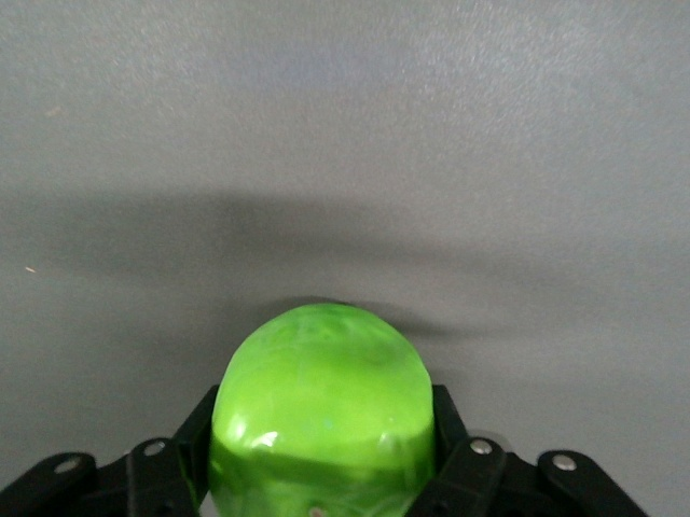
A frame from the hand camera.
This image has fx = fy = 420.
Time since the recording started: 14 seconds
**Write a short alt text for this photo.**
A glossy green rounded object between black gripper fingers against a plain grey surface.

**Would you say point (602, 289) lies more than 8 cm from where the camera is? (yes/no)**
Yes

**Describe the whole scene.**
A shiny, rounded bright green object sits between two black gripper fingers at the bottom of the view. Behind it is a plain grey surface with soft shadows across it and a few tiny specks.

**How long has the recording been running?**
14 seconds

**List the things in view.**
Green rounded object, black gripper fingers, grey surface

**Quick one: depth of point (610, 291)?**
Somewhere near 16.4 cm.

